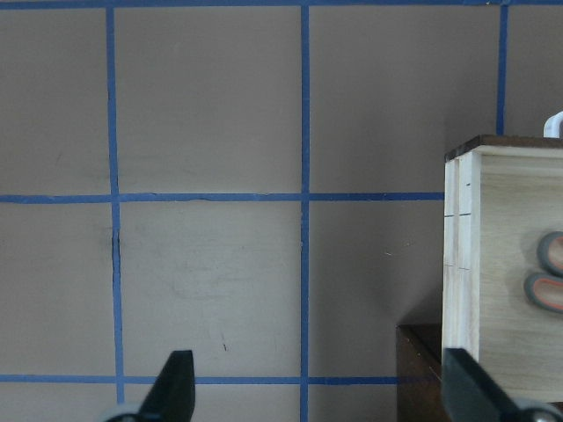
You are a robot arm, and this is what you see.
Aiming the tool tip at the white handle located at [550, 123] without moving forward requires 23.3 cm to the right and 11.6 cm up.
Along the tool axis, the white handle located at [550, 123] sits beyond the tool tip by 22.6 cm.
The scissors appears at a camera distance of 39.3 cm.
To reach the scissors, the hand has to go right.
